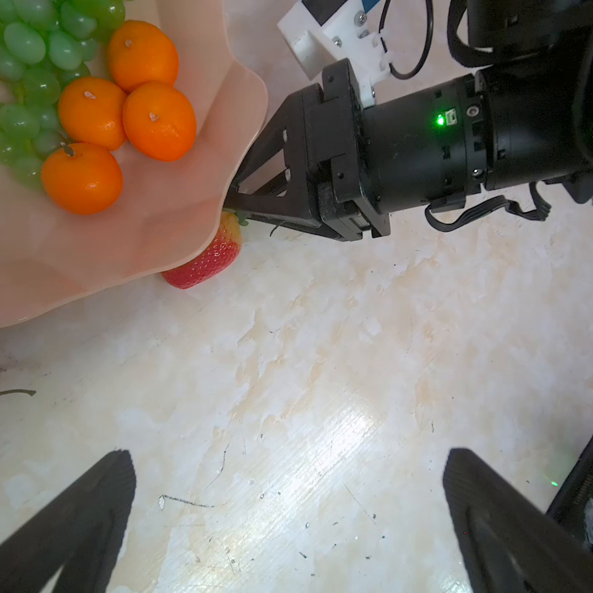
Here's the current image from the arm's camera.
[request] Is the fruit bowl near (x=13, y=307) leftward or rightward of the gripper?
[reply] left
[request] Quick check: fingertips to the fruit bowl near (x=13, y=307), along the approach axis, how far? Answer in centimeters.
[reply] 6.4 cm
